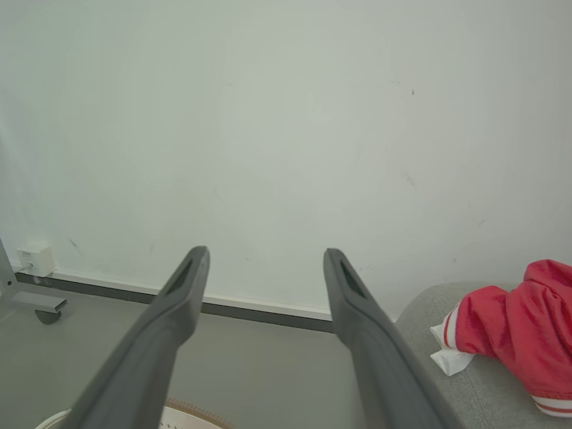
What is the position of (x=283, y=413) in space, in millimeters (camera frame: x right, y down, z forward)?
(-4, 403, 559)

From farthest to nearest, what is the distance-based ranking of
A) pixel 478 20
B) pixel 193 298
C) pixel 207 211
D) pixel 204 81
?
pixel 207 211, pixel 204 81, pixel 478 20, pixel 193 298

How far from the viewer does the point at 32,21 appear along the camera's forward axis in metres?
0.63

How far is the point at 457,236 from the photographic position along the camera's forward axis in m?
0.63

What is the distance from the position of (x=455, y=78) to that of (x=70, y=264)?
3.605 feet

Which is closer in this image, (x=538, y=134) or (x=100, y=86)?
(x=538, y=134)

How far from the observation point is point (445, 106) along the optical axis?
556 millimetres

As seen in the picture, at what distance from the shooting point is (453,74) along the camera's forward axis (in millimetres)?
537

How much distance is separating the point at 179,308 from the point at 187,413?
0.45 meters

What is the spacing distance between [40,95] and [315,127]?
673mm

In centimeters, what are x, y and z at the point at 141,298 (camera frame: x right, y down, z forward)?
(-44.2, 25.5, 85.1)

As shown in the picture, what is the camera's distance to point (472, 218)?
0.61 meters

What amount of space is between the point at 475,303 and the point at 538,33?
484 mm

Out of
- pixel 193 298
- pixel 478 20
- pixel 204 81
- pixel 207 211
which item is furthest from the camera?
pixel 207 211

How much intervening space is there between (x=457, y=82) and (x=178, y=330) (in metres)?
0.63

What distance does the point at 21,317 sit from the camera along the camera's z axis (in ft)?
2.53

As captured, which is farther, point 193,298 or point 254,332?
point 254,332

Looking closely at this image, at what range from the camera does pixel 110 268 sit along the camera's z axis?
83.6 centimetres

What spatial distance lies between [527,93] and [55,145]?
103.3 cm

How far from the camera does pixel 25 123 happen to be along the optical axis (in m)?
0.72

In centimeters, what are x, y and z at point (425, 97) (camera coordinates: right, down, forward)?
(25.3, -21.2, 55.6)

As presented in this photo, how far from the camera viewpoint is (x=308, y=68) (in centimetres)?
57.5

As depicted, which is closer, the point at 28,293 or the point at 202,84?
the point at 202,84
